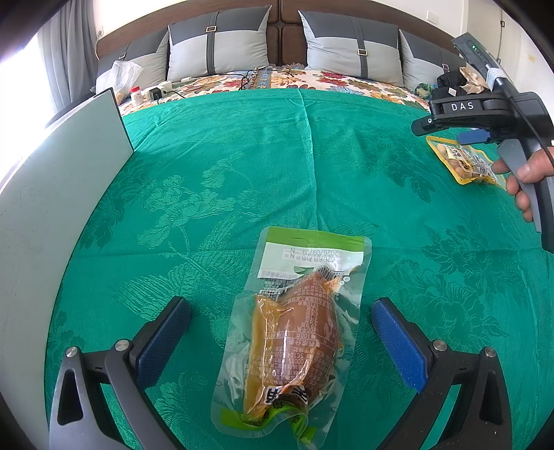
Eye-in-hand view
Q: From where the camera is, is the brown snack at (294, 332) the more distant one compared to the green cloth at (242, 166)?
A: nope
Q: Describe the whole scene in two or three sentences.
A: A green patterned cloth is spread over a surface, with a clear packet holding something brown lying on it near the camera. At the right, a hand holds a dark gripper-like device over another packet. Grey and white cushions with dark straps lean against a brown padded back behind a strip of floral fabric.
Q: Quick one: depth of the spot at pixel (200, 90)? Round it.
A: The depth of the spot at pixel (200, 90) is 63 cm.
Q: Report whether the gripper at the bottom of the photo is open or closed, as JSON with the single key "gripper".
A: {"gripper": "open"}
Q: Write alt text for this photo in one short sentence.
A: Two dark gripper fingers on either side of a clear packet on a green patterned cloth.
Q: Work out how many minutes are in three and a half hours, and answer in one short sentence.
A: There are 210 minutes in three and a half hours.
Q: I'd like the distance from the camera to the spot at pixel (290, 329). Round it.
A: Along the camera's viewing axis, the spot at pixel (290, 329) is 9 cm out.
Q: the depth at the spot at pixel (423, 101)? Round it.
A: The spot at pixel (423, 101) sits 72 cm from the camera.
